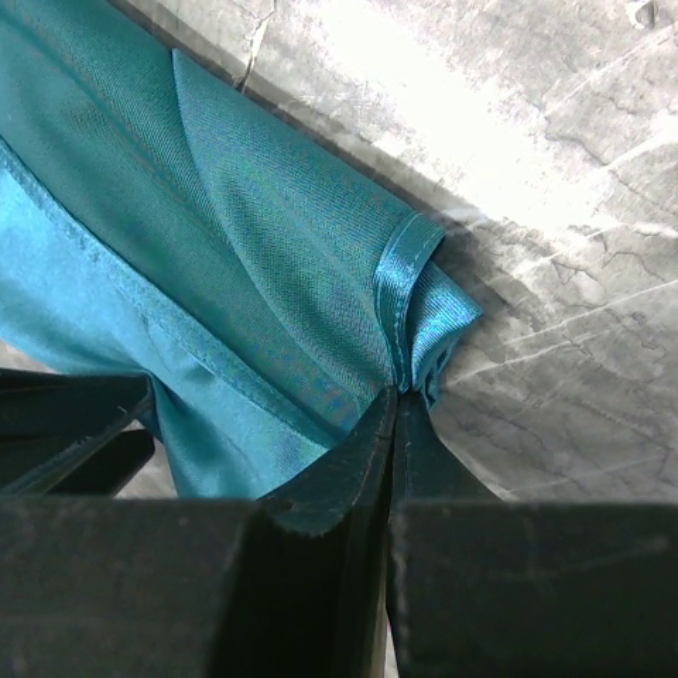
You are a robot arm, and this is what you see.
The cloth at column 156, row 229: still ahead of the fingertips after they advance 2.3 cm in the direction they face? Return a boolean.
true

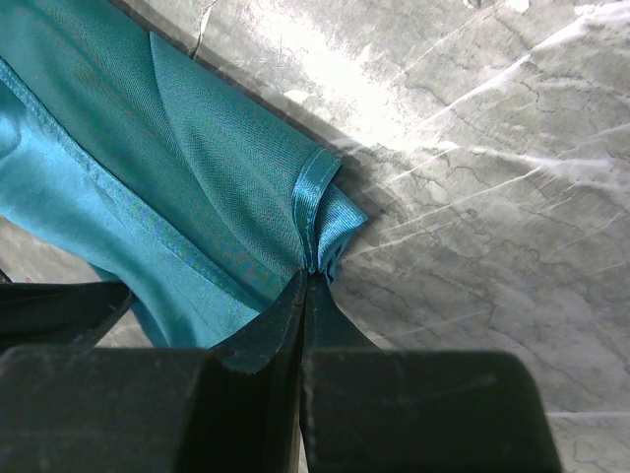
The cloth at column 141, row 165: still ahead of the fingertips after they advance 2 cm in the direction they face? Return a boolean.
true

